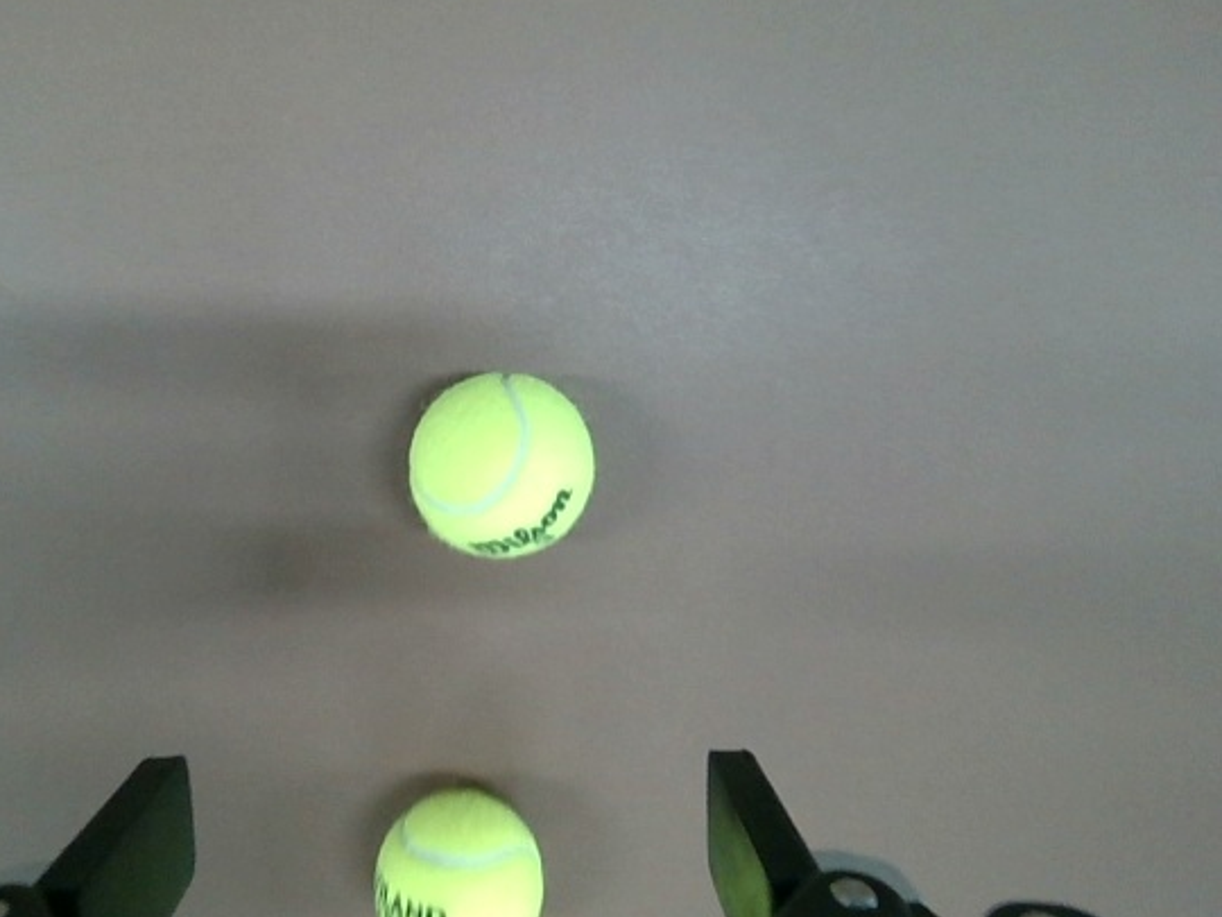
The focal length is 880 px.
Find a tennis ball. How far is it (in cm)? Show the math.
Location: (460, 863)
Endpoints: (376, 885), (541, 885)
Size in the image = 541 - 376 = 165 px
Physical size: about 6.4 cm
Distance = focal length * physical size / size in the image = 880 * 6.4 / 165 = 34.1 cm
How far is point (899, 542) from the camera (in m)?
0.363
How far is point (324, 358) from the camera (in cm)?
34.5
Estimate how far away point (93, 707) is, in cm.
36.7
